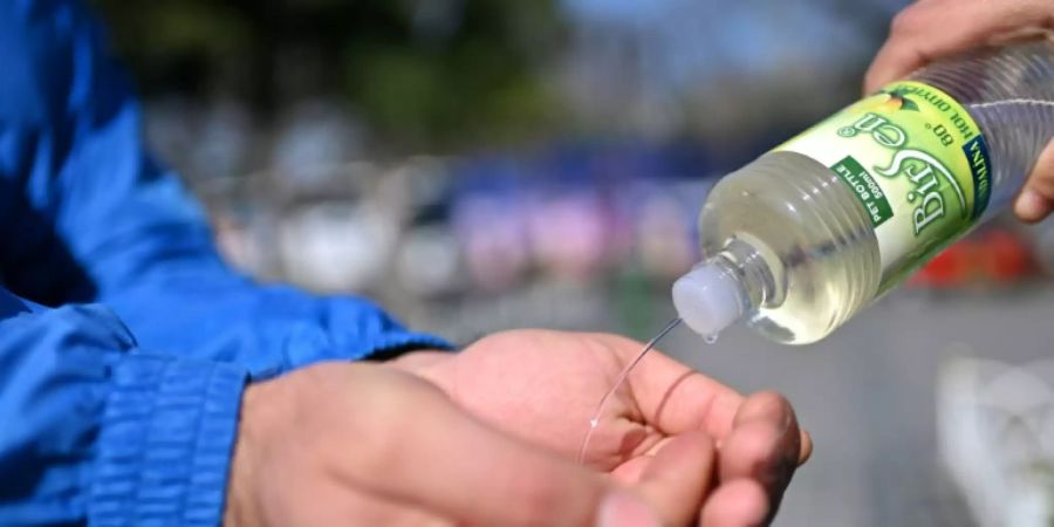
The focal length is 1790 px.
1. What is the longest measurement of the bottle neck?
~28mm
2. Planning a pinch grasp on the bottle label at pixel (907,168): how wide is it?
~65mm
3. The white bottle cap at pixel (707,299) — how wide is it in reality?
~26mm
4. Report the depth value at the white bottle cap at pixel (707,299).
~671mm
